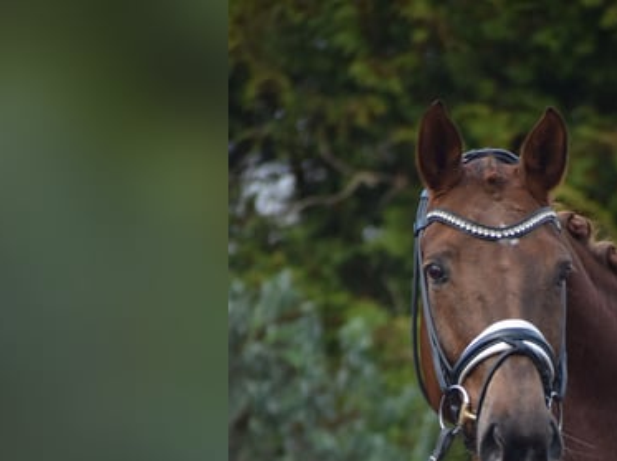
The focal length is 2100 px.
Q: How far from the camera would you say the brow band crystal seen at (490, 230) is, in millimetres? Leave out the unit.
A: 3477
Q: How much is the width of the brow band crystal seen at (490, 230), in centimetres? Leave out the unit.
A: 2.0
